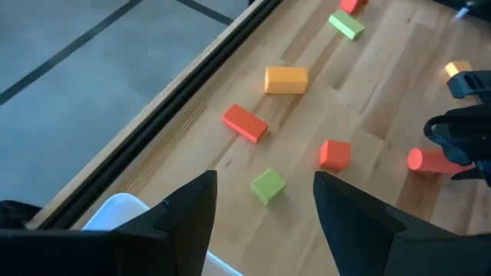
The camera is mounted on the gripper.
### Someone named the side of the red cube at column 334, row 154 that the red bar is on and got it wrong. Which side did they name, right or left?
right

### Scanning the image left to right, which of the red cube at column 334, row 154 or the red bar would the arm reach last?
the red cube

